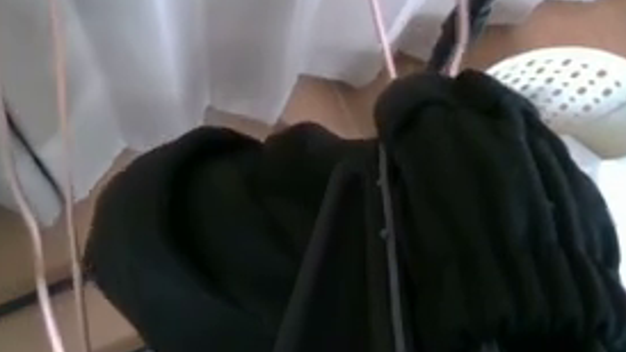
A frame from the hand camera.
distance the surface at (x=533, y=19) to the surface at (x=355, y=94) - 0.46 m
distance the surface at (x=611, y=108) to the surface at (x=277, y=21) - 0.66 m
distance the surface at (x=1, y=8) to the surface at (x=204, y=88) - 0.55 m
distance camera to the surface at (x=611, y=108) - 1.35 m
